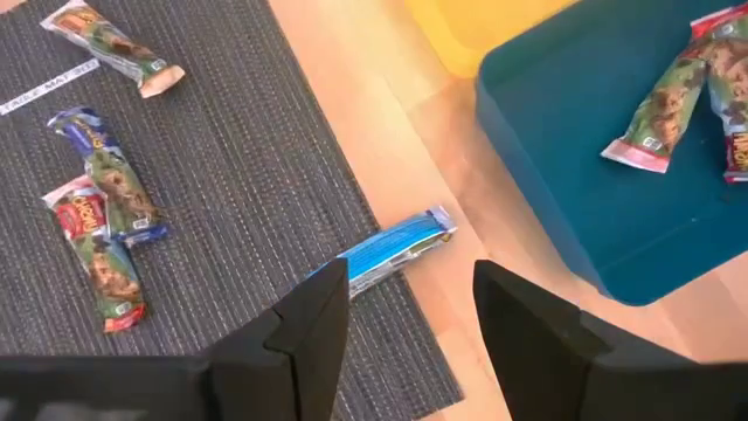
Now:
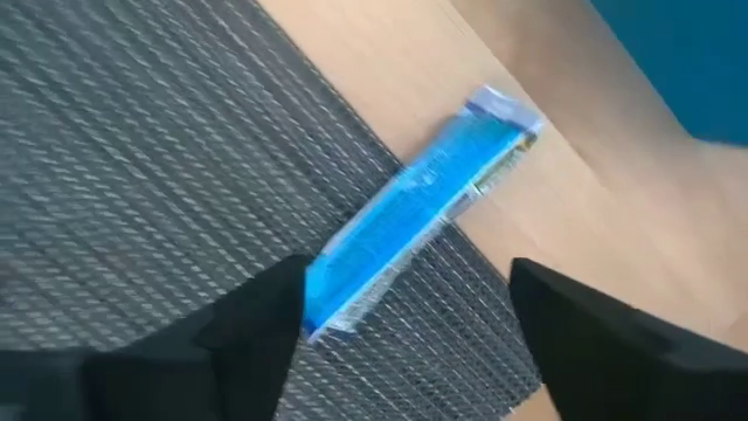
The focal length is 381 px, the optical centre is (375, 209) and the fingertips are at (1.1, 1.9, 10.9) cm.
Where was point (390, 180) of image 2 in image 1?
[372, 238]
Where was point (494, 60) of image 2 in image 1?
[449, 192]
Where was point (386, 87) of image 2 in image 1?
[384, 188]
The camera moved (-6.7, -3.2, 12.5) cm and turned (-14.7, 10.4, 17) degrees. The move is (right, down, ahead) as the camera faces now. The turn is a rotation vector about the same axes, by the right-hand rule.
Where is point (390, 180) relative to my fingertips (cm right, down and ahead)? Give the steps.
Match in image 1: (372, 238)
Lens distortion: small
Without the rotation = (372, 238) rotated by (14.7, -10.4, -17) degrees = (296, 150)
Disparity in x = 296 - 390 = -94 px
Pixels from centre = 296 - 375 = -79 px
Depth = (focal length * move right - pixels from centre * move ahead) / disparity = (381 * (-6.7) - (-79) * 12.5) / (-94) = (-2552.7 - (-987.5)) / (-94) = -1565.2 / (-94) = 16.7 cm
Right of the camera = (x - centre x) * depth / focal length = (390 - 375) * 16.7 / 381 = 0.7 cm
Down from the camera = (y - centre y) * depth / focal length = (180 - 209) * 16.7 / 381 = -1.3 cm
Offset = (right, down, depth) - fingertips = (0.7, -1.3, 16.7) - (1.1, 1.9, 10.9) = (-0.4, -3.2, 5.8) cm
Between the fingers? no
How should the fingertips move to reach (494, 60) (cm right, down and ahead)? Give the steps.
Match in image 1: (449, 192)
Lens distortion: small
Without the rotation = (449, 192) rotated by (14.7, -10.4, -17) degrees = (358, 81)
Disparity in x = 358 - 494 = -136 px
Pixels from centre = 358 - 375 = -17 px
Depth = (focal length * move right - pixels from centre * move ahead) / disparity = (381 * (-6.7) - (-17) * 12.5) / (-136) = (-2552.7 - (-212.5)) / (-136) = -2340.2 / (-136) = 17.2 cm
Right of the camera = (x - centre x) * depth / focal length = (494 - 375) * 17.2 / 381 = 5.4 cm
Down from the camera = (y - centre y) * depth / focal length = (60 - 209) * 17.2 / 381 = -6.7 cm
Offset = (right, down, depth) - fingertips = (5.4, -6.7, 17.2) - (1.1, 1.9, 10.9) = (4.3, -8.6, 6.3) cm
Between the fingers? no
